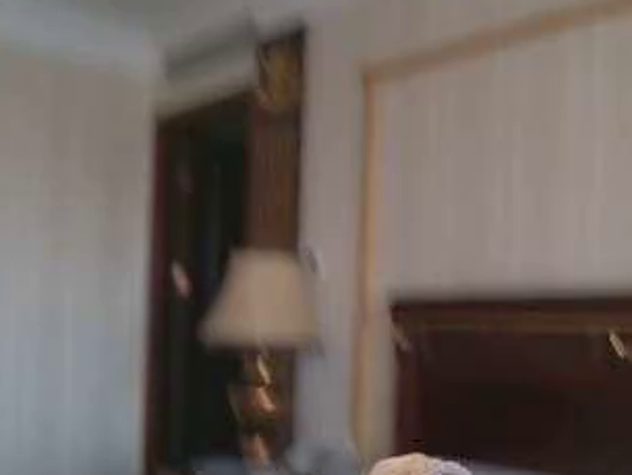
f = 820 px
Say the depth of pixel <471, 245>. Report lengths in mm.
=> around 2509 mm
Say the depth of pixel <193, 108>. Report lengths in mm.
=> around 3858 mm
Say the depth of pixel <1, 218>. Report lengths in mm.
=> around 3672 mm
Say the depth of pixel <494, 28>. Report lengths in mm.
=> around 2544 mm
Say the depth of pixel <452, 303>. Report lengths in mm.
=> around 2463 mm
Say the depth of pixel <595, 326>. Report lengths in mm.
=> around 2082 mm
